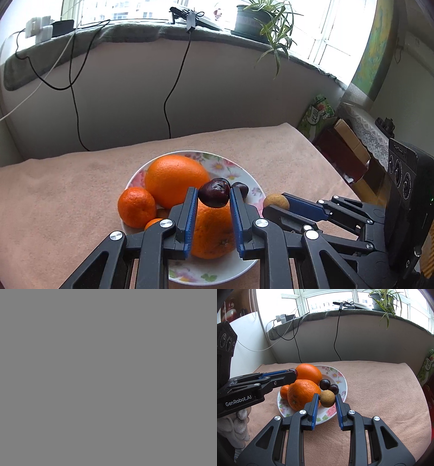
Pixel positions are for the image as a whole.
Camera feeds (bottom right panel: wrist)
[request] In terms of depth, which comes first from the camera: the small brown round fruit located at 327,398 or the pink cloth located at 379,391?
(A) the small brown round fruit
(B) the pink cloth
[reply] (A) the small brown round fruit
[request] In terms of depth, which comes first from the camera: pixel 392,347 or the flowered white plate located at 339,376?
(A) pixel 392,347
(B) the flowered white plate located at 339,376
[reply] (B) the flowered white plate located at 339,376
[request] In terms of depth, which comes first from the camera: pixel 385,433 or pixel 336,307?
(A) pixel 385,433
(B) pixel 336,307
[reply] (A) pixel 385,433
